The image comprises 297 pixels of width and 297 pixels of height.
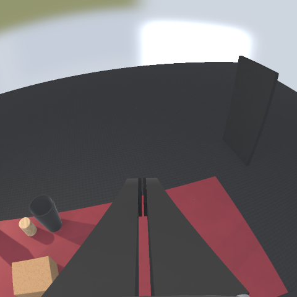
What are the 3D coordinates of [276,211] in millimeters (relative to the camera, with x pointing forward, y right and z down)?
(1450, 1100, 541)

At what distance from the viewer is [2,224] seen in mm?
458

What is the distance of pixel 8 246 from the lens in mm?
408

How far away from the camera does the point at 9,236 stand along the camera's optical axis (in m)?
0.433

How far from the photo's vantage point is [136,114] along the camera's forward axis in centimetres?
266.8

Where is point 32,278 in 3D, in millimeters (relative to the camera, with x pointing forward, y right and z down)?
(314, -241, 272)

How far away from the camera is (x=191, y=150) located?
2.096m

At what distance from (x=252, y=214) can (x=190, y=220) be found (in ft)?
4.158

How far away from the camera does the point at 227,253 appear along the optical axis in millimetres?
417

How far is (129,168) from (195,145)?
2.491 feet

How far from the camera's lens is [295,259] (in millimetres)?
1093

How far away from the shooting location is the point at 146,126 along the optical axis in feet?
8.020

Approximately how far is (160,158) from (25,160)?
149.4 centimetres

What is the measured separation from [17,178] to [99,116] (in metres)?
1.355

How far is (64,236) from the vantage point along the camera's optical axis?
1.490 ft

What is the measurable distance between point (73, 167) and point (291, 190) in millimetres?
2157

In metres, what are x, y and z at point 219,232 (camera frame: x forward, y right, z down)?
(0.464, 0.181, 0.212)
